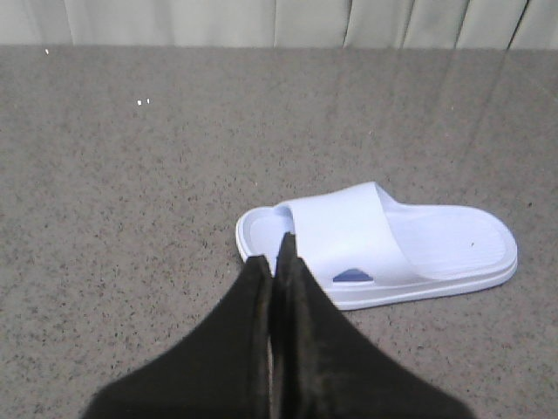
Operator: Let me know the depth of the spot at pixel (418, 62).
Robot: 27.3 inches.
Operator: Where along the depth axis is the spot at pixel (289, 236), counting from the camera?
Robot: 5.3 inches.
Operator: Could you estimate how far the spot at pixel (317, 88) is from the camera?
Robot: 24.0 inches.
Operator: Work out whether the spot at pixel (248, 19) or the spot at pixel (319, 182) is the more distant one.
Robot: The spot at pixel (248, 19).
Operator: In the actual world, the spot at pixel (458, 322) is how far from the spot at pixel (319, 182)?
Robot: 7.4 inches.
